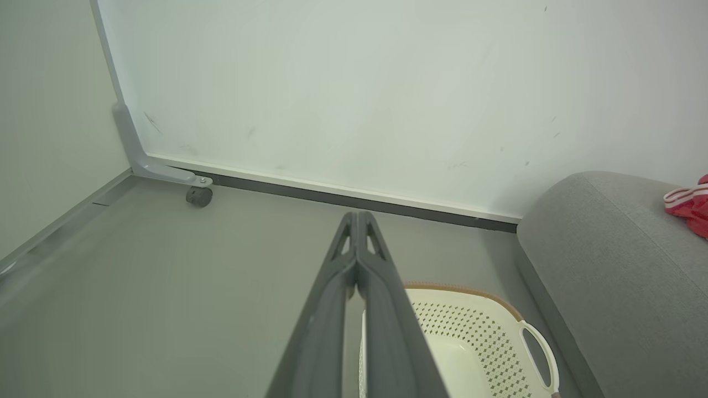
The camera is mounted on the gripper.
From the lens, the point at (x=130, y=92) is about 0.644 metres away.
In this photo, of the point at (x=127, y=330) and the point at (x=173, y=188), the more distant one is the point at (x=173, y=188).
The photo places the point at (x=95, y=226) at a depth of 0.617 metres.
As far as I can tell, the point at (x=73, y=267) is 0.533 metres from the camera.
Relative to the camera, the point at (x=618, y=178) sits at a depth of 0.557 metres.
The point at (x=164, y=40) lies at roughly 0.575 metres from the camera.
